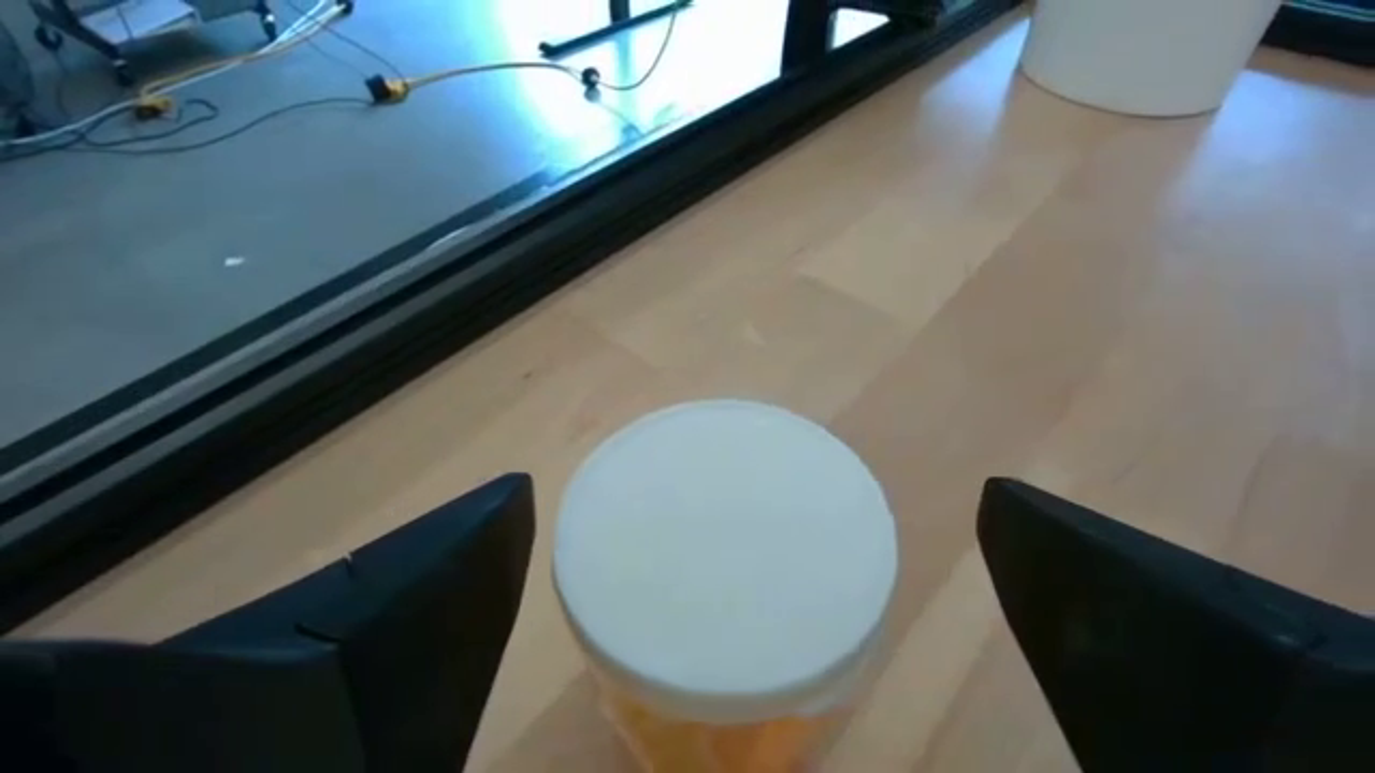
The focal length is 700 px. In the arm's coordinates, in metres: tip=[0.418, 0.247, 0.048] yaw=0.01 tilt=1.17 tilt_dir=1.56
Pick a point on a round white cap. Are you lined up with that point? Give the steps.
Round white cap: at (729, 563)
Spot straight below the gripper: (758, 513)
Offset right in the picture: about -0.006 m
Offset up in the picture: about -0.017 m
Picture right, in the arm's axes = (cos(yaw), sin(yaw)) = (cos(0.01), sin(0.01)) = (1.000, 0.010)
Picture up, in the arm's axes = (-sin(yaw), cos(yaw)) = (-0.010, 1.000)
Move = offset right * picture right + offset up * picture up = -0.006 * (1.000, 0.010) + (-0.017) * (-0.010, 1.000) = (-0.006, -0.017) m
Target = tip + move = (0.418, 0.247) + (-0.006, -0.017) = (0.412, 0.230) m
Length of the move = sqrt((-0.006)^2 + (-0.017)^2) = 0.018 m
Lined up (within 0.02 m)? 0.018 < 0.02, so yes
